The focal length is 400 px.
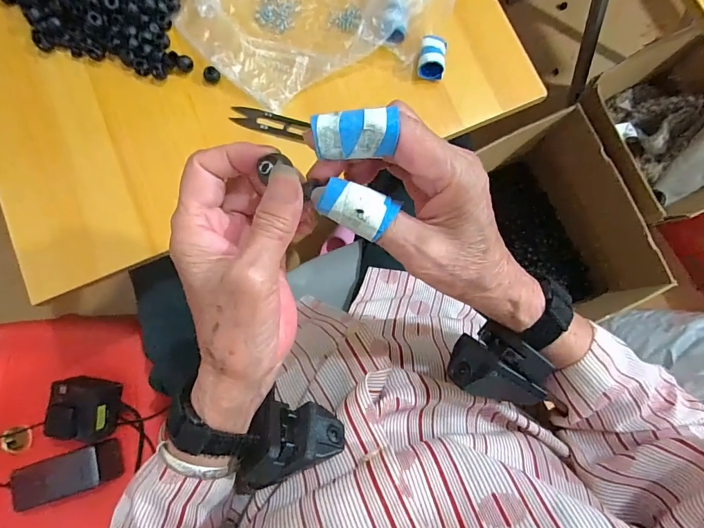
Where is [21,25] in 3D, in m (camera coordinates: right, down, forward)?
(-0.384, -0.277, 0.462)

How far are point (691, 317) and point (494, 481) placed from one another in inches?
28.24

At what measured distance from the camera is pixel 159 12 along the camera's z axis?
442 millimetres

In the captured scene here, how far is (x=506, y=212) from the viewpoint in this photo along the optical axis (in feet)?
2.943

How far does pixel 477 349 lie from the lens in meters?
0.232

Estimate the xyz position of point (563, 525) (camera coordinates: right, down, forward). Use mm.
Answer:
(98, 121, 183)

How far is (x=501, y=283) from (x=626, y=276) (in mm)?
669

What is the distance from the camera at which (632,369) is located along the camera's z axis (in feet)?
0.846

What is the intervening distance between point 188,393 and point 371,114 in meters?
0.171

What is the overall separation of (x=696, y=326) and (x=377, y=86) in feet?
2.235

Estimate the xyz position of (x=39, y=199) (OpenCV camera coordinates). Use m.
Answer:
(-0.325, -0.068, 0.414)

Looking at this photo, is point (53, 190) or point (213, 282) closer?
point (213, 282)

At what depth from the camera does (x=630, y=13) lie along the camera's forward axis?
1.000 meters

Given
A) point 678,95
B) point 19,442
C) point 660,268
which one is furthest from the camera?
point 678,95

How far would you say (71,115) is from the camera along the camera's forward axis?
1.436 feet

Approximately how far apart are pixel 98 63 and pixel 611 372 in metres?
0.572

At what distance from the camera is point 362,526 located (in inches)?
7.94

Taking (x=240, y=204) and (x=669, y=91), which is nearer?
(x=240, y=204)

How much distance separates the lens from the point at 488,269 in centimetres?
20.8

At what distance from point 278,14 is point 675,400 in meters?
0.513

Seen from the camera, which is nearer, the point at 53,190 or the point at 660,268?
the point at 53,190

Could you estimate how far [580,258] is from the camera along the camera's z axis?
2.809 ft

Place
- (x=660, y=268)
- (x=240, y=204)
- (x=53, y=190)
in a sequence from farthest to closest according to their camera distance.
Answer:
(x=660, y=268) > (x=53, y=190) > (x=240, y=204)
